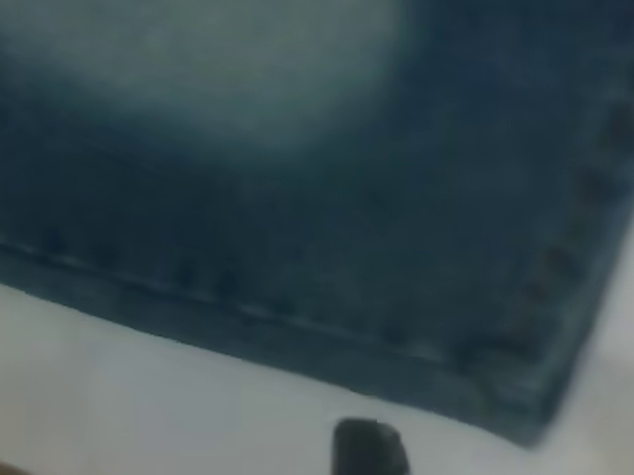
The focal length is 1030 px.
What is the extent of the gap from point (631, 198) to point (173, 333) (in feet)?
0.48

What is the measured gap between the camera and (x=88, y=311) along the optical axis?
1.138ft

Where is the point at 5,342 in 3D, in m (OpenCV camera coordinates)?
(-0.110, 0.037, 0.358)

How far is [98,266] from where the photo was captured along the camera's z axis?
13.63 inches

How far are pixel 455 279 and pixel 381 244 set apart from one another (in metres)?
0.03

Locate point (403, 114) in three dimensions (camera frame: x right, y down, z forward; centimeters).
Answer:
(2.6, -3.8, 31.6)

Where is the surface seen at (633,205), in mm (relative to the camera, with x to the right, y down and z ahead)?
(87, -9, 294)

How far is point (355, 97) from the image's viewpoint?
0.32 metres

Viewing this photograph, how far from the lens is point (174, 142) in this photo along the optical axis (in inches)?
13.37

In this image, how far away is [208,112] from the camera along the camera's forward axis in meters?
0.34

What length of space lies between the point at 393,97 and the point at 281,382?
9.6 cm

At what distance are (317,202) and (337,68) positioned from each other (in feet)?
0.14

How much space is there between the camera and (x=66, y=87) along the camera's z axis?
1.158 feet

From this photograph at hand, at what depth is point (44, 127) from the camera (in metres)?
0.35

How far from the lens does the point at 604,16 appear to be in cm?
29.8

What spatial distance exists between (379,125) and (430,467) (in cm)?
21.6

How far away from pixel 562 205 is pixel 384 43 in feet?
0.24

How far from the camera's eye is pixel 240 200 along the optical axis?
332 mm
